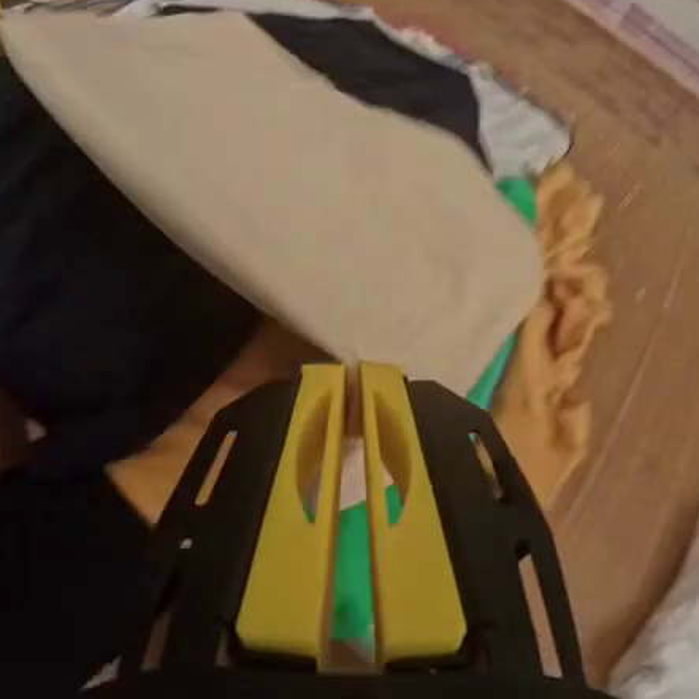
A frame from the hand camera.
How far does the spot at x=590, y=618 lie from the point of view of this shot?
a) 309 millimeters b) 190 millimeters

a) 309 millimeters

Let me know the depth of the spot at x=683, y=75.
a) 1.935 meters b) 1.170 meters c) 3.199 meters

b) 1.170 meters

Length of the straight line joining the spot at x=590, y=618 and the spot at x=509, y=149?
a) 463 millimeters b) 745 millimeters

a) 463 millimeters

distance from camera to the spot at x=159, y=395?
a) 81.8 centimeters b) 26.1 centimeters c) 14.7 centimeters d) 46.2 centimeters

b) 26.1 centimeters

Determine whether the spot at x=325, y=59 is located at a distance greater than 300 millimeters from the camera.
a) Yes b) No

a) Yes

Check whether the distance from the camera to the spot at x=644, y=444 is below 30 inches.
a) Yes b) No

a) Yes

